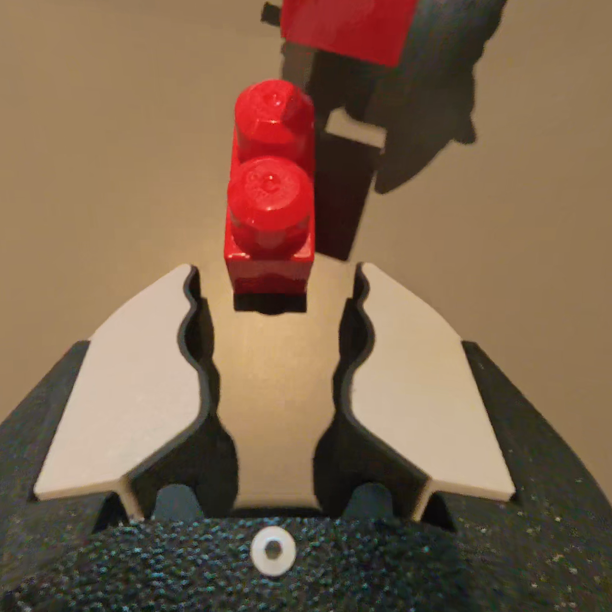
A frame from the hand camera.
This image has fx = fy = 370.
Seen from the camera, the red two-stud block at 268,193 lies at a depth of 4.2 inches.
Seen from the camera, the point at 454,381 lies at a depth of 3.2 inches.
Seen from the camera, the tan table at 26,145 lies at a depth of 6.7 inches.
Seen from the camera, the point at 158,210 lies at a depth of 6.6 inches.
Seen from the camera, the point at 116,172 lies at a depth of 6.7 inches.
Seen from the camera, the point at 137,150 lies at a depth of 6.9 inches.
